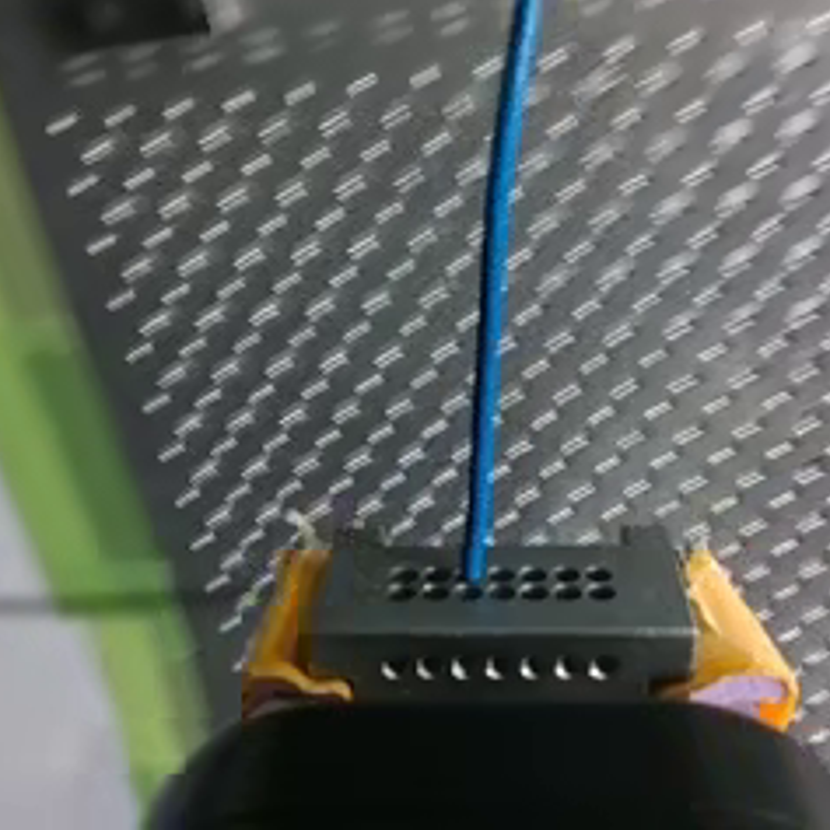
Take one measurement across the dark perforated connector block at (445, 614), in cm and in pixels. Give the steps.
Actual size ≈ 4.0 cm
Opposite edges: (313, 614), (688, 614)
Apparent size = 688 − 313 = 375 px
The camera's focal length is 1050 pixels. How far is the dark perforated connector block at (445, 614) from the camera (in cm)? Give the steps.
Distance from the camera = focal length × actual size / apparent size = 1050 × 4.0 / 375 = 11.2 cm
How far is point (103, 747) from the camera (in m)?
0.467
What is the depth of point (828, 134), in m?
0.321
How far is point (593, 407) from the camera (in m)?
0.370
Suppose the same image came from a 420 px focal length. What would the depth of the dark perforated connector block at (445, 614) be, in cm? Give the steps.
Distance from the camera = focal length × actual size / apparent size = 420 × 4.0 / 375 = 4.5 cm
